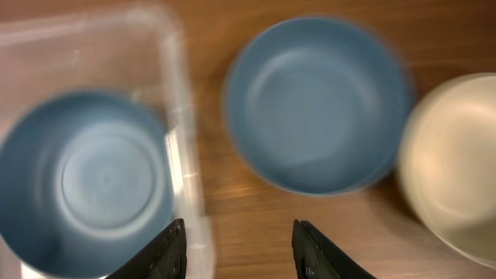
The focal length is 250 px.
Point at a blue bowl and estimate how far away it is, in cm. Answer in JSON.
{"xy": [319, 92], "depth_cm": 33.1}
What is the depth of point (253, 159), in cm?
30.6
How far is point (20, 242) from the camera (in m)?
0.268
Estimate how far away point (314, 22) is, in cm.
30.3
